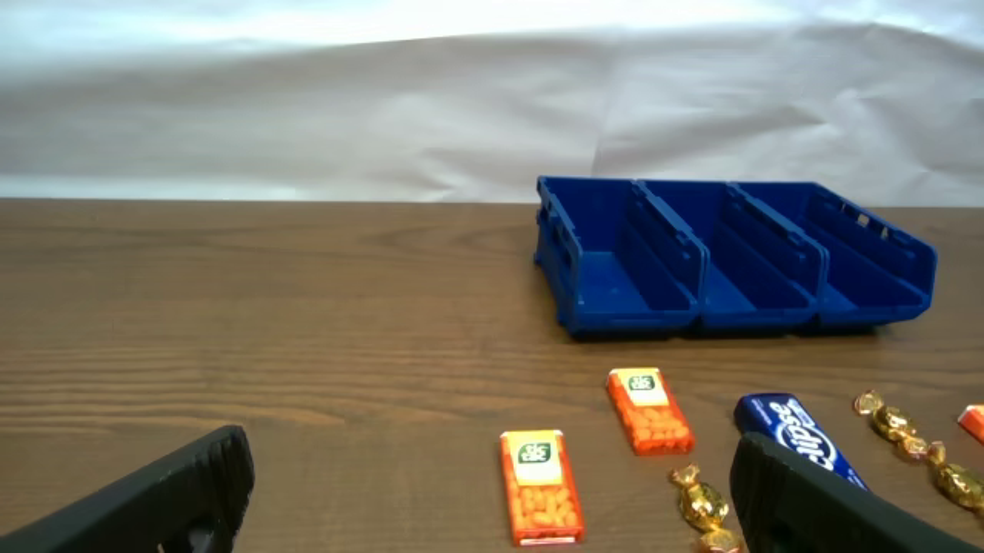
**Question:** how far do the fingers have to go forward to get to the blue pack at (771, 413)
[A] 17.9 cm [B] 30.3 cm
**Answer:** [A] 17.9 cm

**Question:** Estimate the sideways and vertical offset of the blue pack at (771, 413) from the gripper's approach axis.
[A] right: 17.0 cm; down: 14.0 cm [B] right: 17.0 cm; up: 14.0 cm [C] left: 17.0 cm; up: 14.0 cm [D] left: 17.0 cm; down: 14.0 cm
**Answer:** [A] right: 17.0 cm; down: 14.0 cm

